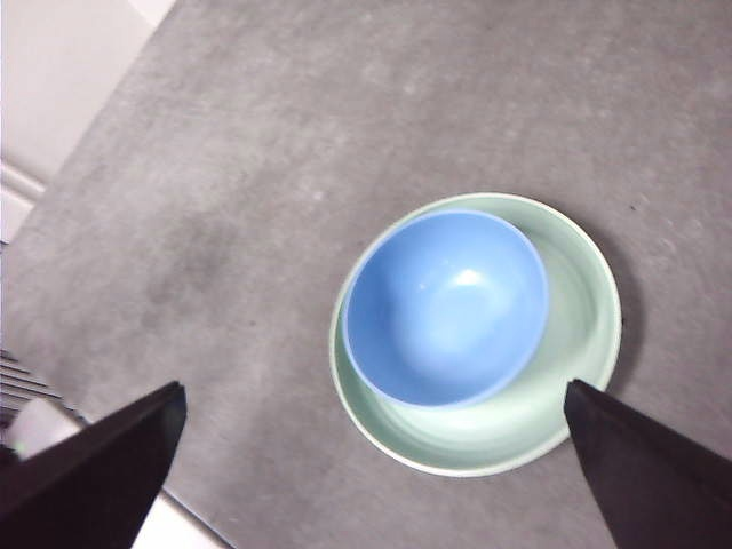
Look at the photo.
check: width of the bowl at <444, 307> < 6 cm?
No

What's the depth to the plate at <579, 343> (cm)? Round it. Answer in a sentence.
The z-distance from the camera to the plate at <579, 343> is 33 cm.

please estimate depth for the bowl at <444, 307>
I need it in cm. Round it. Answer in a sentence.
The camera sees the bowl at <444, 307> at a depth of 38 cm.

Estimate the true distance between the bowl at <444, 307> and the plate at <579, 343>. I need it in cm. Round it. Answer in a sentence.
The plate at <579, 343> lies at a distance from the bowl at <444, 307> of about 10 cm.

